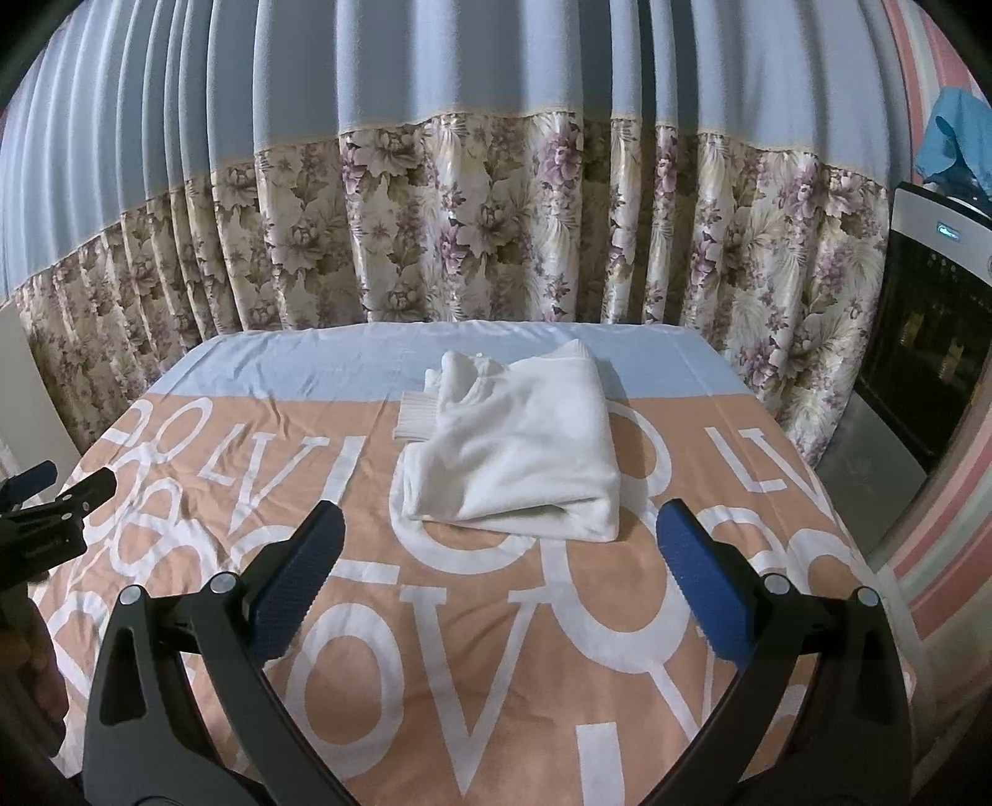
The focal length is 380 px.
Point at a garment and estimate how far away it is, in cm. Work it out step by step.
Location: (521, 452)
Endpoints: (402, 459), (613, 438)
Apparent size = √((613 - 402)² + (459 - 438)²) = 212 px
Physical size ≈ 18.9 cm
Distance = focal length × physical size / apparent size = 380 × 18.9 / 212 = 33.9 cm
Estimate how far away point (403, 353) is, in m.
0.583
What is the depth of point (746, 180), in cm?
61.1
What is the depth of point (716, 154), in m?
0.556
